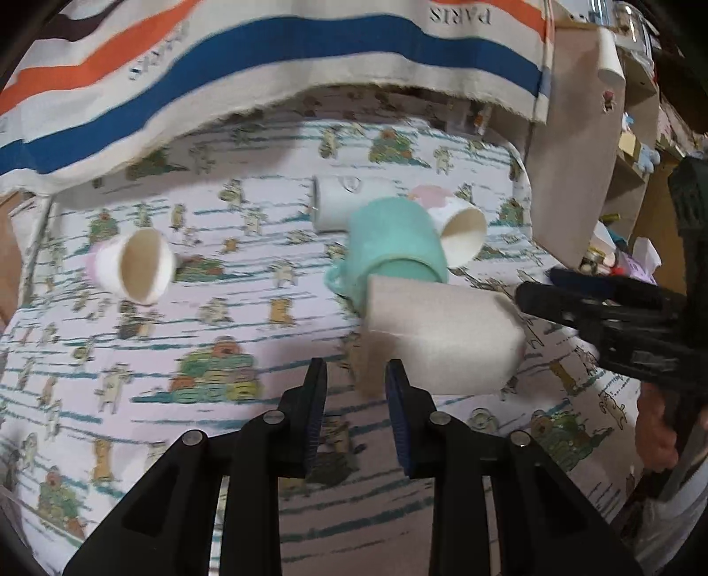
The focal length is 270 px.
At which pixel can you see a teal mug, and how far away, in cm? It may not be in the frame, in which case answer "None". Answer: x=393, y=244, 19.0 centimetres
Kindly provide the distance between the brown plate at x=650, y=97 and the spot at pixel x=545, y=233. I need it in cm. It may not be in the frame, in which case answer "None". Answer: None
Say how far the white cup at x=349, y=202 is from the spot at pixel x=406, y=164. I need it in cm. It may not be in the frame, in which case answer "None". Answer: I'd say 15.6 centimetres.
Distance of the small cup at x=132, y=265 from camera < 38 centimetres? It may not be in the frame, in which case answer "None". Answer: Yes
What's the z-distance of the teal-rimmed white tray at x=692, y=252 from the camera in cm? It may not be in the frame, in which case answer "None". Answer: None
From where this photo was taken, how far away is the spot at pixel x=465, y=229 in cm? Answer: The camera is 32.2 centimetres from the spot at pixel x=465, y=229.
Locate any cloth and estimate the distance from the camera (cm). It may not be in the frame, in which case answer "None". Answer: x=176, y=336, 20.3 centimetres
